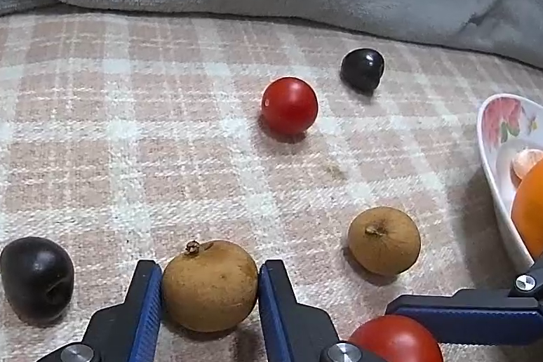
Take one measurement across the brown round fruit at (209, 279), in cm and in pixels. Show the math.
Real size: about 2.6 cm
Opposite edges: (209, 240), (209, 332)
Size in pixels = 332 - 240 = 92 px
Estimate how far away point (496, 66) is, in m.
0.320
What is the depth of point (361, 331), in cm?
11.9
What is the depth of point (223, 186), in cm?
16.1
